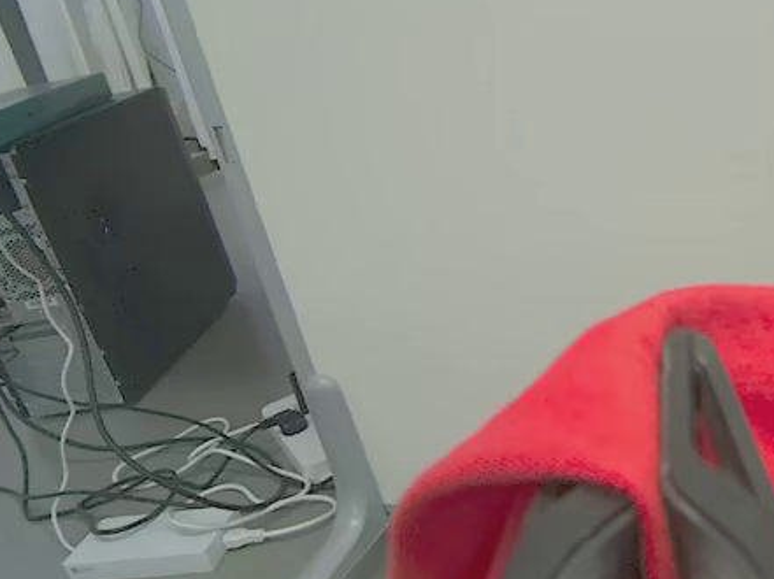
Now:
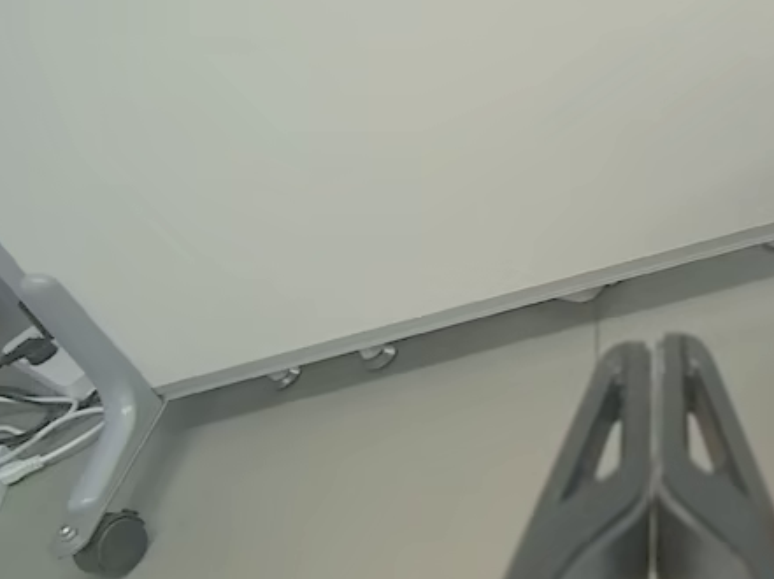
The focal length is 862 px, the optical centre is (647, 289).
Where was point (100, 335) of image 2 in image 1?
[357, 444]
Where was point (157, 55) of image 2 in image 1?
[496, 218]
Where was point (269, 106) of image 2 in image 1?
[579, 285]
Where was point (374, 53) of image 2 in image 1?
[693, 262]
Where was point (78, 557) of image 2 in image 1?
out of view
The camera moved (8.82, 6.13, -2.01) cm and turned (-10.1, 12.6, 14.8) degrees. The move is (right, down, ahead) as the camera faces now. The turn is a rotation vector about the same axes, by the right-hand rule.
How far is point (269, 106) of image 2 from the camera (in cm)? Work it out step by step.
In image 1: (579, 285)
Lens distortion: small
Corrected for the turn = (579, 285) rotated by (10.1, -12.6, -14.8) degrees = (362, 173)
Parallax in x = 362 - 269 = 93 px
Pixels from centre = 362 - 647 = -285 px
Depth = (focal length * move right - pixels from centre * move ahead) / parallax = (862 * 8.82 - (-285) * (-2.01)) / 93 = (7602.84 - 572.85) / 93 = 7029.99 / 93 = 75.6 cm
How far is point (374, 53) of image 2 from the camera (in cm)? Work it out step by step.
In image 1: (693, 262)
Lens distortion: small
Corrected for the turn = (693, 262) rotated by (10.1, -12.6, -14.8) degrees = (474, 121)
Parallax in x = 474 - 374 = 100 px
Pixels from centre = 474 - 647 = -173 px
Depth = (focal length * move right - pixels from centre * move ahead) / parallax = (862 * 8.82 - (-173) * (-2.01)) / 100 = (7602.84 - 347.73) / 100 = 7255.11 / 100 = 72.6 cm
